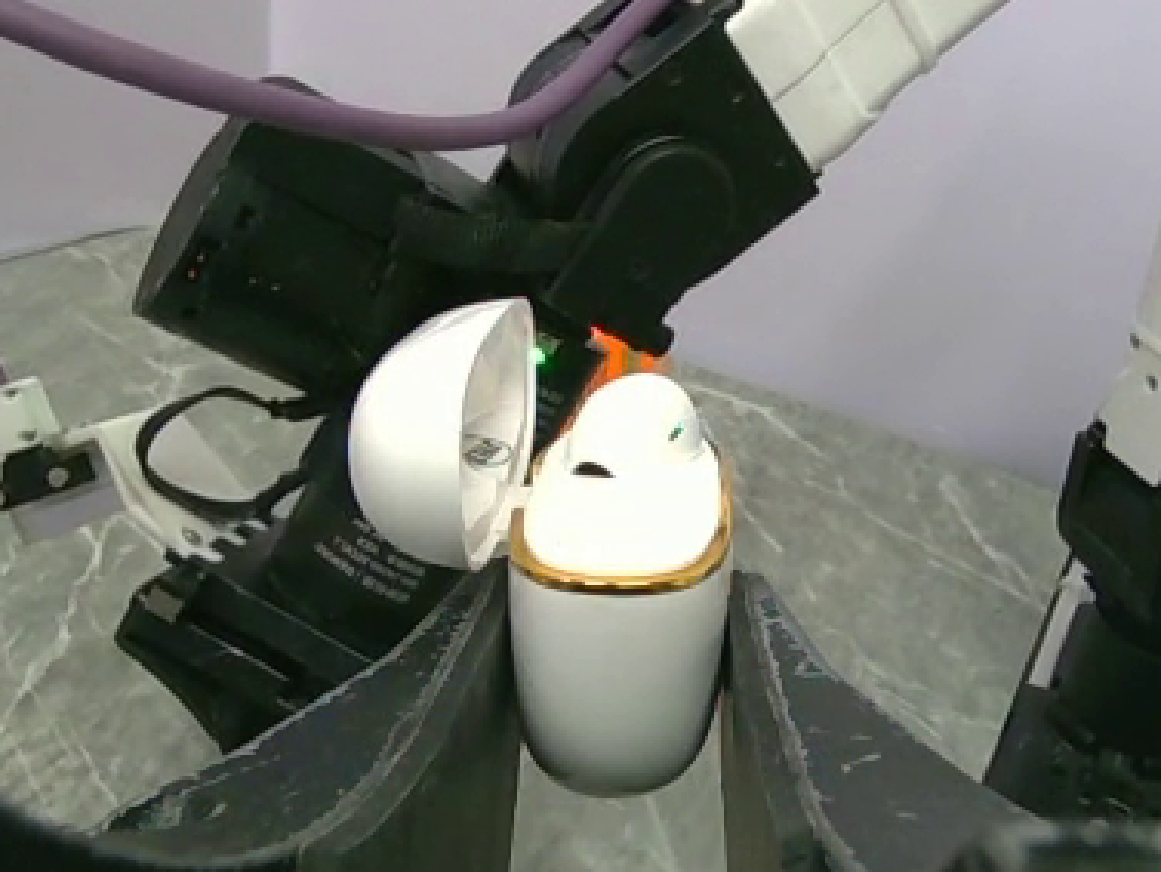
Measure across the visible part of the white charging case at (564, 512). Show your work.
Actual size ≈ 5.6 cm
Edges: (432, 322), (710, 721)
Size in the image = √((710 - 432)² + (721 - 322)²) = 486 px
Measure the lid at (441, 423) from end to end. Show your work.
Actual size ≈ 3.0 cm
Edges: (441, 315), (441, 565)
Size in the image = 565 - 315 = 250 px
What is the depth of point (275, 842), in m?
0.069
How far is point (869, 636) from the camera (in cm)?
59.4
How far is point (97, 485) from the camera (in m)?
0.345
